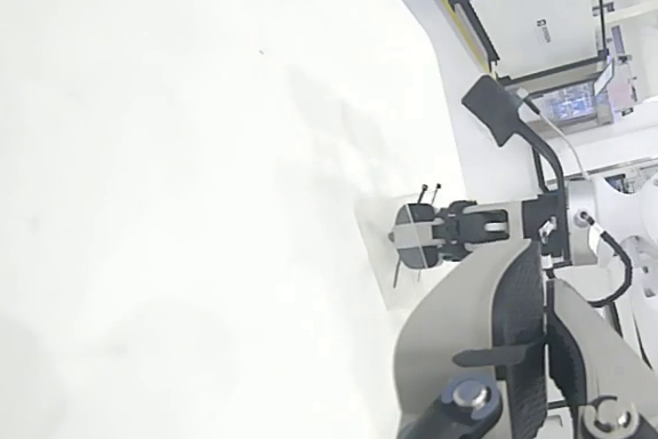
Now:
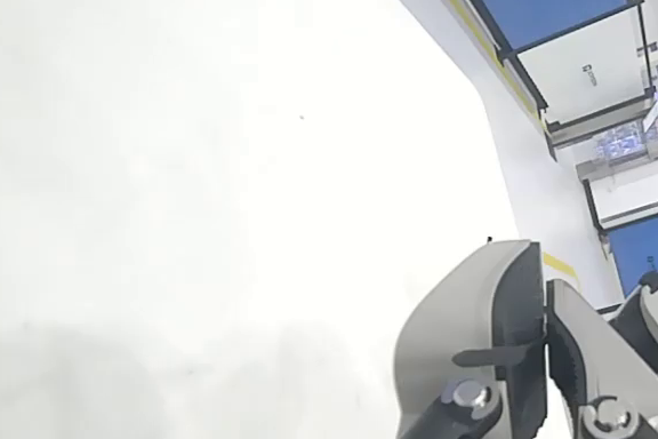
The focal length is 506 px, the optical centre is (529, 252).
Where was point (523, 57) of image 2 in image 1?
[476, 4]
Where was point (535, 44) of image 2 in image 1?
out of view
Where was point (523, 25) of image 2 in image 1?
out of view
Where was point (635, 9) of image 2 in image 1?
out of view
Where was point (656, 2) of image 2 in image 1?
out of view
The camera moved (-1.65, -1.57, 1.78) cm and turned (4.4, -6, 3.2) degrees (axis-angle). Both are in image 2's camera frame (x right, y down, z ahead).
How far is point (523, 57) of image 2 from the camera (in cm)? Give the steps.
Same point in image 1: (476, 4)
Lens distortion: small
Without the rotation = (476, 4) rotated by (-4.4, 6, -3.2) degrees = (518, 54)
Parallax in x = 518 - 523 = -5 px, too small to triangulate
Estimated depth ≈ 239.0 cm
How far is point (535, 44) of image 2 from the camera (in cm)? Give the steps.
Same point in image 1: out of view, so can't triangulate
Estimated depth ≈ 232.0 cm
